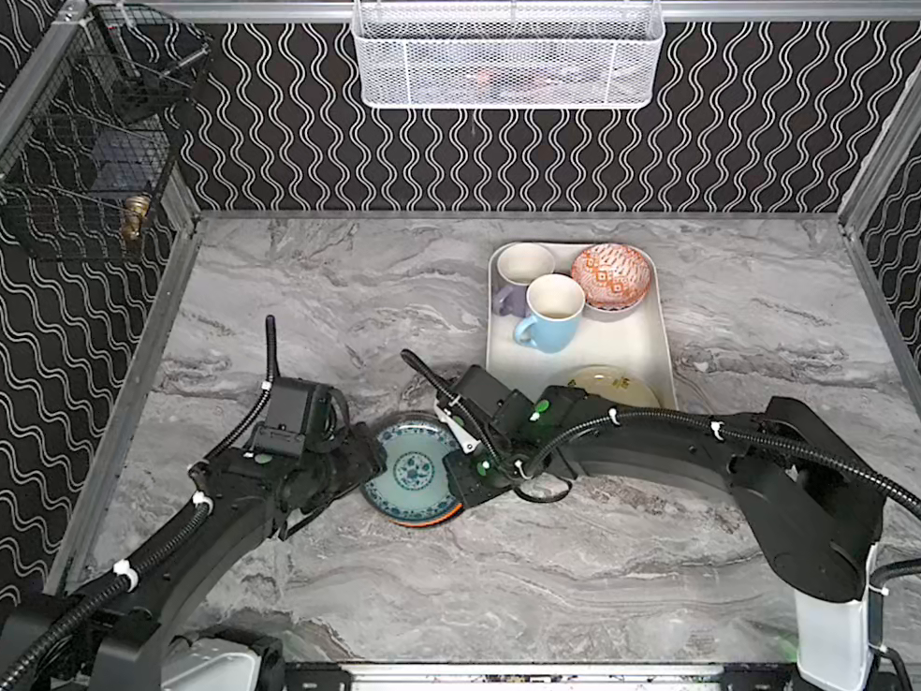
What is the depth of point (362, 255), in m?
1.184
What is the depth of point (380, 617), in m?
0.821
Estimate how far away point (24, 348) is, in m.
0.843
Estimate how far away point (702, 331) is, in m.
1.078
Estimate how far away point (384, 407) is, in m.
0.993
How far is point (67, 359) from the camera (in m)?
0.923
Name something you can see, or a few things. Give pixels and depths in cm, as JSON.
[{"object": "lavender mug", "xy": [519, 265], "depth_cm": 107.8}, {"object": "orange patterned bowl", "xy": [610, 275], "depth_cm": 108.6}, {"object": "black wire basket", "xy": [77, 170], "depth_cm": 94.8}]
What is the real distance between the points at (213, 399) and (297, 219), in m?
0.362
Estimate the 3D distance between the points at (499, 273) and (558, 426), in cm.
41.7
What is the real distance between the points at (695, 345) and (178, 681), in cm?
79.6
